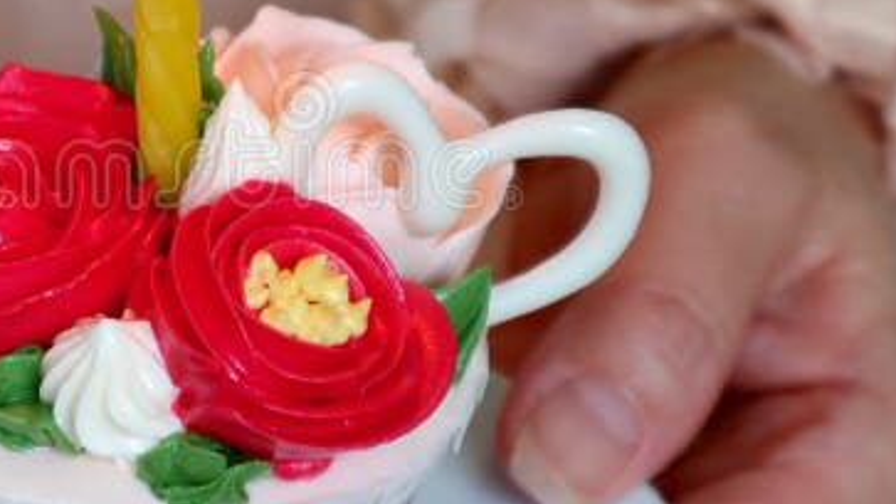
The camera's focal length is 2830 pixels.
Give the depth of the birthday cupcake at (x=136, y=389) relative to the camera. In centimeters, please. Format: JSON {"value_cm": 27.2}
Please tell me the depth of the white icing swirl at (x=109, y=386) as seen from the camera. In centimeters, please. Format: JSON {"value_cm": 27.1}
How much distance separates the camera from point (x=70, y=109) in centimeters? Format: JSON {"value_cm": 29.7}
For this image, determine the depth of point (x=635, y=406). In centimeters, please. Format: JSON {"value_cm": 31.5}
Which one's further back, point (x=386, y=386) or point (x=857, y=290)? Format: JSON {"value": "point (x=857, y=290)"}
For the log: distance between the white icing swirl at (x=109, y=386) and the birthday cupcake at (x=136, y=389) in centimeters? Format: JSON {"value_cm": 0.3}
